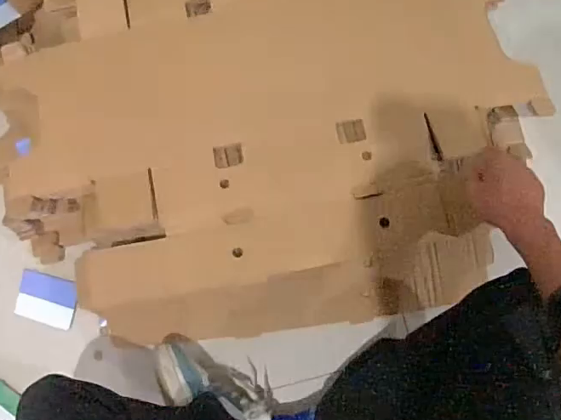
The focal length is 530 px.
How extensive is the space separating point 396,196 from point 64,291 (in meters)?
0.55

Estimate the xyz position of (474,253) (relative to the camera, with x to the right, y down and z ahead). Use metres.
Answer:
(0.309, 0.064, 0.787)

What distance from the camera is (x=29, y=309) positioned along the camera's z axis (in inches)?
31.42

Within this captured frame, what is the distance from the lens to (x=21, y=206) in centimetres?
72.2

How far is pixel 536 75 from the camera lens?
2.654 feet

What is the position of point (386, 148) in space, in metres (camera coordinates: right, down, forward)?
(0.150, -0.087, 0.729)

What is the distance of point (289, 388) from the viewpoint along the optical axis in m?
0.77

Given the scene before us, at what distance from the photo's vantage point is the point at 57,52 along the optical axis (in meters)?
0.76

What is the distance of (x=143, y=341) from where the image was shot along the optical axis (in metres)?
0.79

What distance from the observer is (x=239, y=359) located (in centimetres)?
77.3

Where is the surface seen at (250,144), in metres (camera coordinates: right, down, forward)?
(-0.041, -0.092, 0.731)

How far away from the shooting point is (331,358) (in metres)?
0.77

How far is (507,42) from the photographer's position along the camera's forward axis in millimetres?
938
